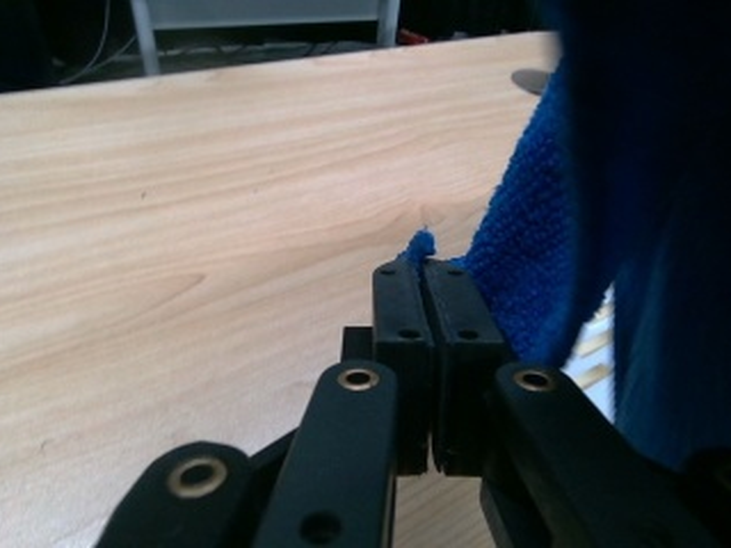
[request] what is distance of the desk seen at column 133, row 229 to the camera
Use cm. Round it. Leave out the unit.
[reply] 21
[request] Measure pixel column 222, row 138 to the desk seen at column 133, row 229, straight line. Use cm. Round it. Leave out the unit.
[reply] 8
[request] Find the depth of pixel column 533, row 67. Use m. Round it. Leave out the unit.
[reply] 0.38
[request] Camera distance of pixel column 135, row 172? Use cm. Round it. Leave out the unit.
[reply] 23
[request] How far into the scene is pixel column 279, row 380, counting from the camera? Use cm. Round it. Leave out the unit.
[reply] 16
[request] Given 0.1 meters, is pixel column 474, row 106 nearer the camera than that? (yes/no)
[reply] No.
